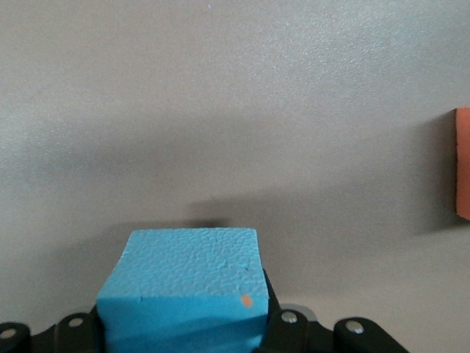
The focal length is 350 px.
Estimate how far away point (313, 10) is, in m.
0.189
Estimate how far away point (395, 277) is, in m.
0.209
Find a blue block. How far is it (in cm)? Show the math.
Position in the image: (182, 302)
Edges: (97, 299), (267, 299)
Apparent span = 267 - 97 = 170 px
Real span ≈ 5.8 cm
Distance from the camera = focal length × real span / apparent span = 350 × 5.8 / 170 = 11.9 cm
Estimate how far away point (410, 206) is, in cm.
20.3
